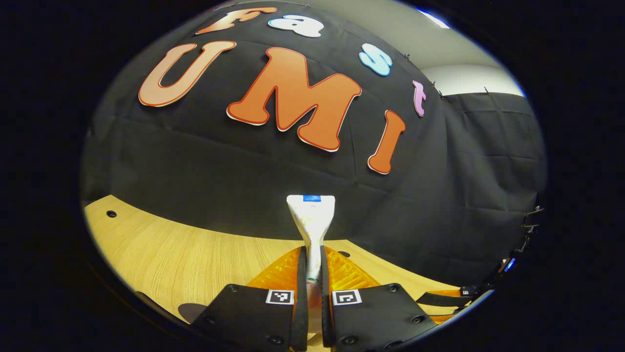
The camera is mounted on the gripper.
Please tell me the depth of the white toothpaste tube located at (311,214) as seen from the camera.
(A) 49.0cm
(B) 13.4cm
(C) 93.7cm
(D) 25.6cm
B
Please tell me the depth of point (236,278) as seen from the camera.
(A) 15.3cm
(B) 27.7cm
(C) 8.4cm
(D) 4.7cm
B
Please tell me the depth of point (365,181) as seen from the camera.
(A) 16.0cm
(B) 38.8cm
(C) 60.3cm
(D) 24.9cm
C
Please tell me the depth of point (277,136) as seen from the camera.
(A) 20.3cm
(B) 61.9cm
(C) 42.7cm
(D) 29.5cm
C
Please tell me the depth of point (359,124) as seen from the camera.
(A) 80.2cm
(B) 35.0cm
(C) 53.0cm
C
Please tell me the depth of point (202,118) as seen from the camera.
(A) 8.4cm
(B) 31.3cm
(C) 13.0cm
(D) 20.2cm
B
